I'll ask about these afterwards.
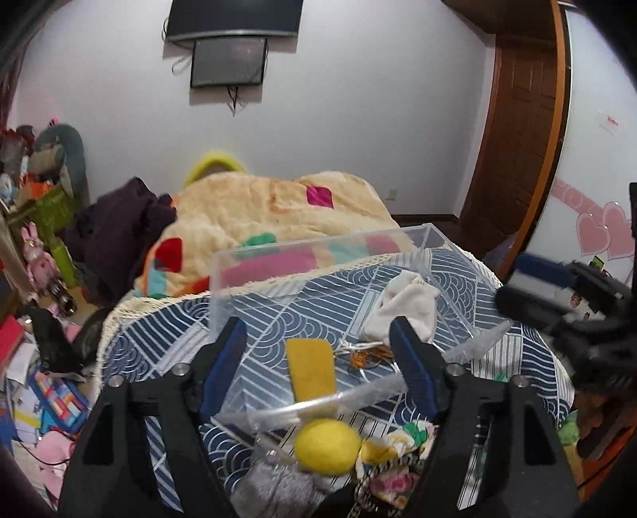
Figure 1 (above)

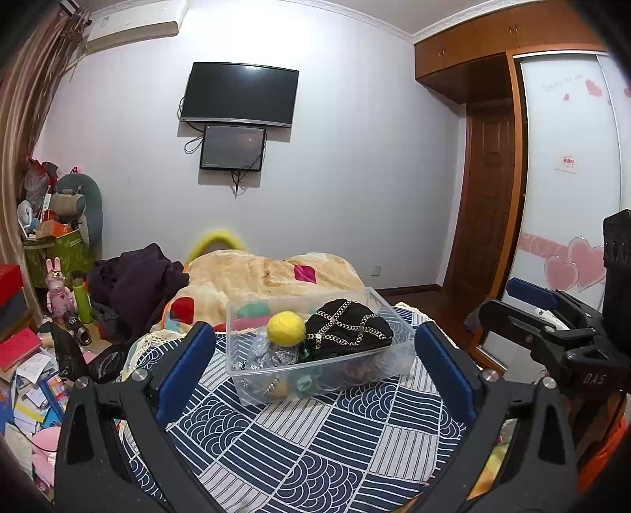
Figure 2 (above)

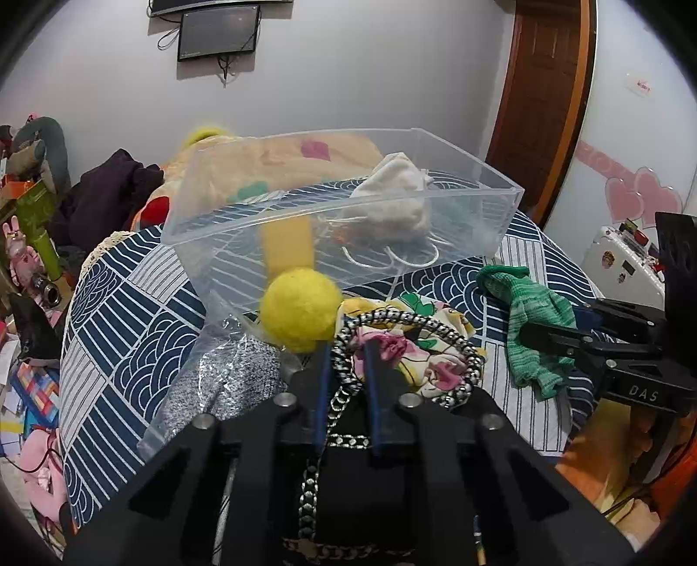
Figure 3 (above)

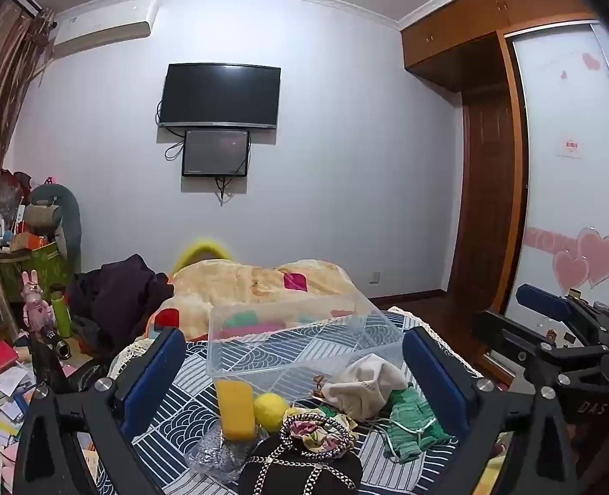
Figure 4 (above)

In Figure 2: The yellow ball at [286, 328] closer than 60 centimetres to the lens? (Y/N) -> Y
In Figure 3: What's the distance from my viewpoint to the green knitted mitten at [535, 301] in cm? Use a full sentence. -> The estimated depth of the green knitted mitten at [535, 301] from the camera is 14.8 centimetres.
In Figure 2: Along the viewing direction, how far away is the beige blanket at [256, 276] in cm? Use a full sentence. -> The beige blanket at [256, 276] appears at a camera distance of 83.7 centimetres.
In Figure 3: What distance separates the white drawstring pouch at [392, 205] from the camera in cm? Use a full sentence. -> The white drawstring pouch at [392, 205] sits 14.7 centimetres from the camera.
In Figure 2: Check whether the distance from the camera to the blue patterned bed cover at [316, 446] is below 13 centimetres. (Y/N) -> N
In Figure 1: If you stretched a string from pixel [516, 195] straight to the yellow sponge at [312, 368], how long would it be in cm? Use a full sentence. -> distance from pixel [516, 195] to the yellow sponge at [312, 368] is roughly 216.2 centimetres
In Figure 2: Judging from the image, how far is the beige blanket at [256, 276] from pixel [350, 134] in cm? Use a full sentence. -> The distance separating the beige blanket at [256, 276] and pixel [350, 134] is roughly 135.2 centimetres.
